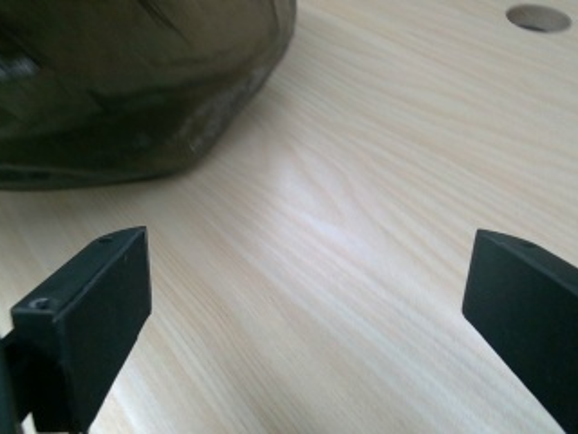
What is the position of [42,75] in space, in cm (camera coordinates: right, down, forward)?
(-9.7, -5.6, 14.8)

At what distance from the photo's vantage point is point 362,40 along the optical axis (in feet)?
1.048

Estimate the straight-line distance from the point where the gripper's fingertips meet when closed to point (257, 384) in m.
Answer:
0.081

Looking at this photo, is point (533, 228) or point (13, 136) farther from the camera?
point (533, 228)

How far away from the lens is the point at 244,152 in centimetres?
24.2

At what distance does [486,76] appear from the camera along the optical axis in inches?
11.36

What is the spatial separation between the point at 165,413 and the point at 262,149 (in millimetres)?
154

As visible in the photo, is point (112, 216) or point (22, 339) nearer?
point (22, 339)

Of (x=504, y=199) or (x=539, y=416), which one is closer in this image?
(x=539, y=416)

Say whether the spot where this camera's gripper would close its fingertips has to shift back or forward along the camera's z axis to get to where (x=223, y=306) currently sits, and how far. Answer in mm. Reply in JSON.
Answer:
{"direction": "forward", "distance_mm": 68}

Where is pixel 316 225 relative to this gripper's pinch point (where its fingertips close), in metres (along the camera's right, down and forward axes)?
(0.012, -0.002, 0.096)

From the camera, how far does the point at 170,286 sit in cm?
18.7

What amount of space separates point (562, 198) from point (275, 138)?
0.164 metres

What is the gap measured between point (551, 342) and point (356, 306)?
10.8 centimetres

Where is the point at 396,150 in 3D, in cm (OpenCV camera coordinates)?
(6.5, -4.0, 24.2)

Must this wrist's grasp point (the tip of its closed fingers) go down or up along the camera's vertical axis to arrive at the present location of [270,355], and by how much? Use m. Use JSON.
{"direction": "down", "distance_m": 0.052}

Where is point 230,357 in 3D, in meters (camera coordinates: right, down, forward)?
(-0.025, 0.060, 0.167)

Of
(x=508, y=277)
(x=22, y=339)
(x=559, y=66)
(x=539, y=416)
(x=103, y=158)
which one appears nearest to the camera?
(x=22, y=339)

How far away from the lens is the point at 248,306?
7.10 inches

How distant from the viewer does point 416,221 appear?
0.689 ft

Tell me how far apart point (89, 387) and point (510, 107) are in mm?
289

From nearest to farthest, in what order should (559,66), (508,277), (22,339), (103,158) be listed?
(22,339), (508,277), (103,158), (559,66)

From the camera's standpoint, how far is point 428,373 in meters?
0.164

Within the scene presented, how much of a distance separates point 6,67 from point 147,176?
0.295 feet

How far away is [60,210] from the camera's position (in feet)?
0.700

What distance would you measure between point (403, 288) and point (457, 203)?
2.52 inches

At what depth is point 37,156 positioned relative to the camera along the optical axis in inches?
6.88
